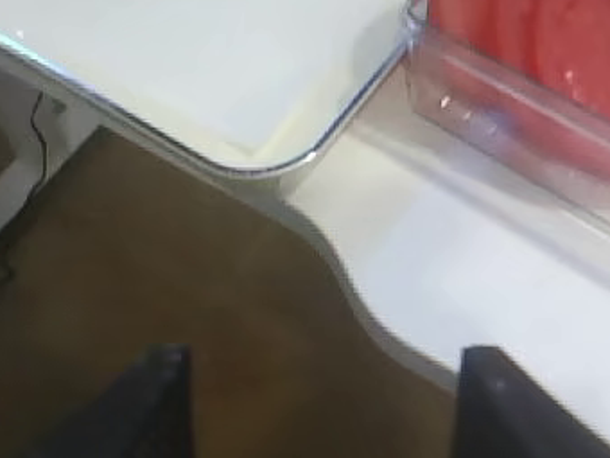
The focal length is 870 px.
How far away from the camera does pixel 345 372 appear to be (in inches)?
42.77

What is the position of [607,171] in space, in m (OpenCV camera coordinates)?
(0.099, -0.019, 0.286)

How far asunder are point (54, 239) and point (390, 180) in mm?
959

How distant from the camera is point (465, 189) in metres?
0.315

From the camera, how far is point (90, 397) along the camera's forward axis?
1.086m

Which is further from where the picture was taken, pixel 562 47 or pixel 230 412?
pixel 230 412

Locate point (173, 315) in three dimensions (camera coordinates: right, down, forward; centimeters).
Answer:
(-17.0, 11.1, 113.7)

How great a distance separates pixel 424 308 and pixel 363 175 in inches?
2.22

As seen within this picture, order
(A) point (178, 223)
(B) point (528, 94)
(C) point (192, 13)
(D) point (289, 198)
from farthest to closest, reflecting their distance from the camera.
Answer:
1. (A) point (178, 223)
2. (C) point (192, 13)
3. (D) point (289, 198)
4. (B) point (528, 94)

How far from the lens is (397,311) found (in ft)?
0.957

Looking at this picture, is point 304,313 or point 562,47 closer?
point 562,47

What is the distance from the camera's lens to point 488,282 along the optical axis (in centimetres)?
29.7

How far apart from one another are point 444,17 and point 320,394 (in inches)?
32.81

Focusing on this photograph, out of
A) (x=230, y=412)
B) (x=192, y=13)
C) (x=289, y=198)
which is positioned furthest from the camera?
(x=230, y=412)

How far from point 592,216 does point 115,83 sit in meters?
0.185

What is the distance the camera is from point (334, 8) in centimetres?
35.7

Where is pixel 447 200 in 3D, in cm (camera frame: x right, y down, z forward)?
(5.1, -1.0, 31.3)

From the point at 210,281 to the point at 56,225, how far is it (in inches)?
9.24

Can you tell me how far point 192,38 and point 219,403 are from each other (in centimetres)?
78.0

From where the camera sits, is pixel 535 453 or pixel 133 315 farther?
pixel 133 315

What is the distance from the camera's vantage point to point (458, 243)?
0.999 feet

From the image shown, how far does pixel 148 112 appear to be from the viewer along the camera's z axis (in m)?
0.333

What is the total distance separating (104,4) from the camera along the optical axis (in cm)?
35.9
